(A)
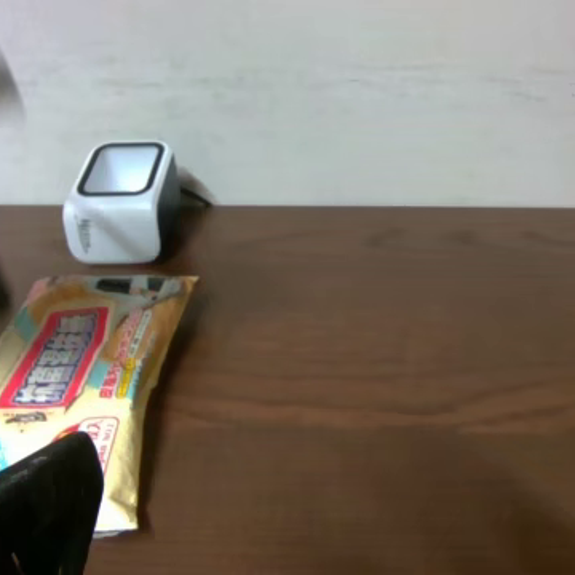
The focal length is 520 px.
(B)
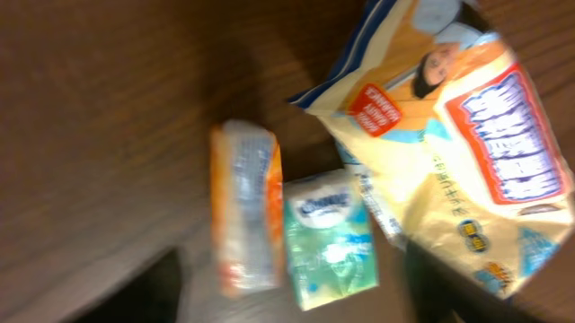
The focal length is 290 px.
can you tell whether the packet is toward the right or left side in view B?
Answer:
right
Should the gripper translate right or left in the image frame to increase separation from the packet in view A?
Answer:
right
